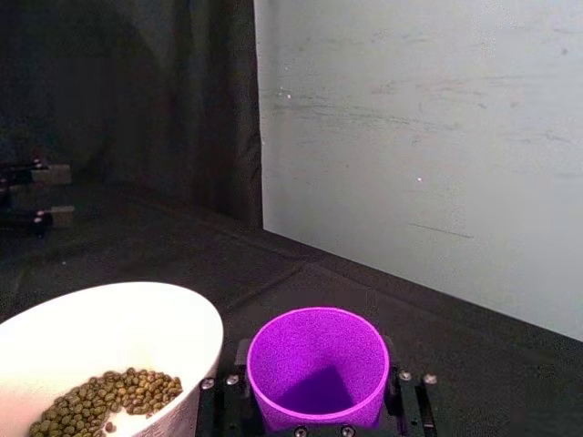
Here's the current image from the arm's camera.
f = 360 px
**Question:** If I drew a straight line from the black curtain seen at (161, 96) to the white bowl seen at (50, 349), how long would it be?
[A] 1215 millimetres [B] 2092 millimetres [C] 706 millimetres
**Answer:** C

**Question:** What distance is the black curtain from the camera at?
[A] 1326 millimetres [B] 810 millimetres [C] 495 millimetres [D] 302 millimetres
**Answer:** B

